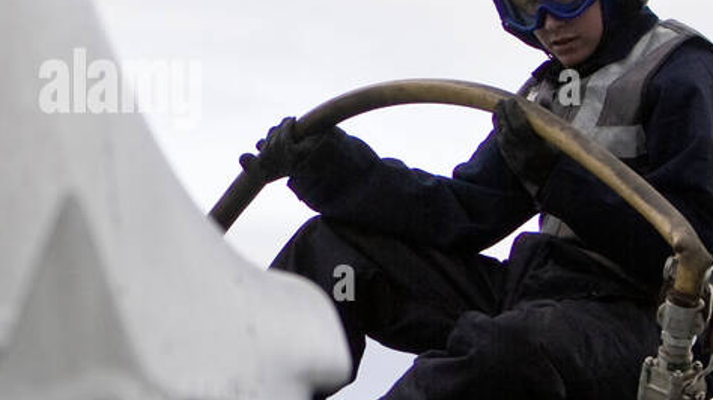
Give me the depth of the curved fuel hose. (in metres) A rough figure will do. Answer: 4.0 m
